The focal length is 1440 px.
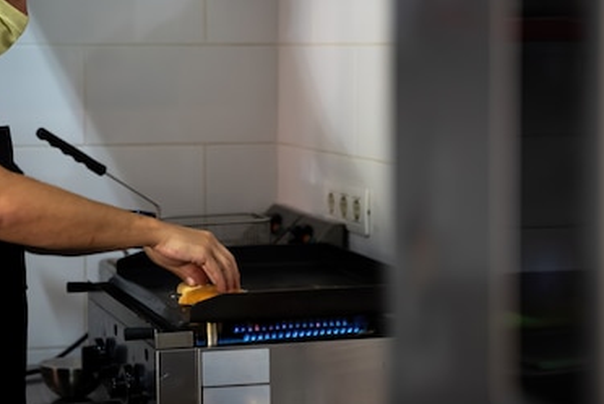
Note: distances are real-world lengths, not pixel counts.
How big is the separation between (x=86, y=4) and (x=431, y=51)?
2447 millimetres

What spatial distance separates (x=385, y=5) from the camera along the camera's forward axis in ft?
8.16

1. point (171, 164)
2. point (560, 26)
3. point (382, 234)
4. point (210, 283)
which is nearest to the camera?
point (560, 26)

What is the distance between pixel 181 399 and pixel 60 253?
283 millimetres

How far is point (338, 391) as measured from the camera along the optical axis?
6.95 feet

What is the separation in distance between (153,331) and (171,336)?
0.14 feet

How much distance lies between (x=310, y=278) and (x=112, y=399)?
0.38 meters

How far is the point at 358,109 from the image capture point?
8.49ft

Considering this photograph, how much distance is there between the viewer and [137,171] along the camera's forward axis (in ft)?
9.59

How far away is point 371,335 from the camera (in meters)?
2.14

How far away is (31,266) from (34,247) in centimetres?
100

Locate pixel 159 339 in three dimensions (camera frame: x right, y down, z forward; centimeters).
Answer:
(-20, 19, 202)

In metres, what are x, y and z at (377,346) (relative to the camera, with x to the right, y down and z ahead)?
(0.11, 0.21, 2.13)

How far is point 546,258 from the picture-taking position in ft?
1.47

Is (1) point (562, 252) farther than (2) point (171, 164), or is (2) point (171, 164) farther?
(2) point (171, 164)

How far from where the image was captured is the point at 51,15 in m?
2.85

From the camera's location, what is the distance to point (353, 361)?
2121 mm

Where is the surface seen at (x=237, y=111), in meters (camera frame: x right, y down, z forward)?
(-0.13, -0.19, 3.00)

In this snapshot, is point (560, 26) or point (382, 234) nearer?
point (560, 26)

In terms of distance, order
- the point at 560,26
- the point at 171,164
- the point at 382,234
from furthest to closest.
the point at 171,164 → the point at 382,234 → the point at 560,26

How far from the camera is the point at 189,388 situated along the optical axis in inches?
80.4

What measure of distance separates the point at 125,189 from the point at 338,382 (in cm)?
94
